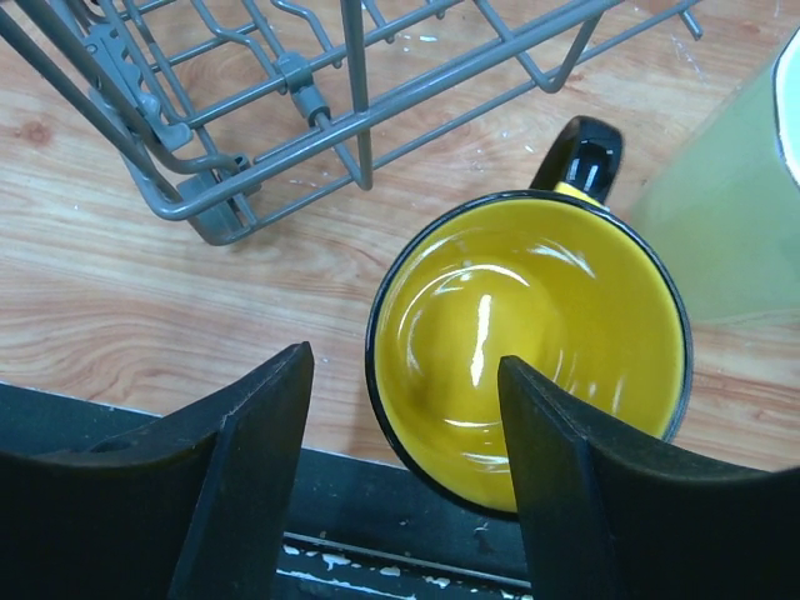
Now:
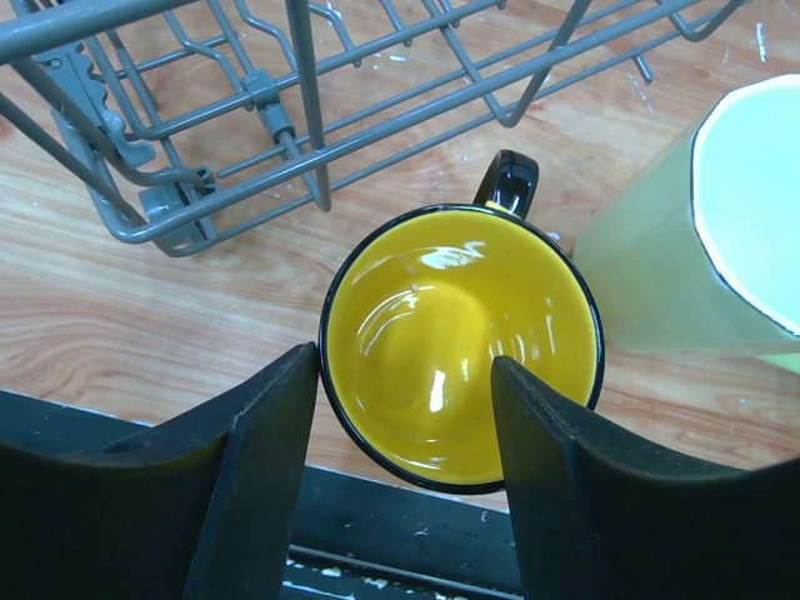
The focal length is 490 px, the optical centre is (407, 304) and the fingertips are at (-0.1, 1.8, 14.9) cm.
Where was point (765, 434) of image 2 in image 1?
out of view
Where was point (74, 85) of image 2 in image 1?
[110, 67]
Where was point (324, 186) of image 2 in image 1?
[366, 157]
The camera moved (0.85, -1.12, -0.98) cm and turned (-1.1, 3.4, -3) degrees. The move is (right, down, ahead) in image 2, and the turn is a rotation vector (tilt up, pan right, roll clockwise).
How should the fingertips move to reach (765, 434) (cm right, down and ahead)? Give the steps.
In image 1: out of view, so can't triangulate
Depth ≈ 24.2 cm
Right of the camera ≈ 18.0 cm
Down from the camera ≈ 6.5 cm
Offset = (right, down, depth) - fingertips = (18.0, 6.5, 24.2) - (-0.1, 1.8, 14.9) = (18.1, 4.7, 9.3) cm
Between the fingers? no
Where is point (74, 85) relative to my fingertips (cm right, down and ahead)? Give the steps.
In image 1: (110, 67)
Lens distortion: small
With the camera's turn undone = (110, 67) rotated by (1.1, -3.4, 3) degrees = (79, 29)
Parallax in y = 29 - 85 = -56 px
Pixels from centre = 29 - 304 = -275 px
Depth = (focal length × move down - pixels from centre × move ahead) / parallax = (490 × (-1.12) - (-275) × (-0.98)) / (-56) = (-548.8 - 269.5) / (-56) = -818.3 / (-56) = 14.6 cm
Right of the camera ≈ -10.1 cm
Down from the camera ≈ -6.6 cm
Offset = (right, down, depth) - fingertips = (-10.1, -6.6, 14.6) - (-0.1, 1.8, 14.9) = (-10.0, -8.4, -0.3) cm
Between the fingers? no
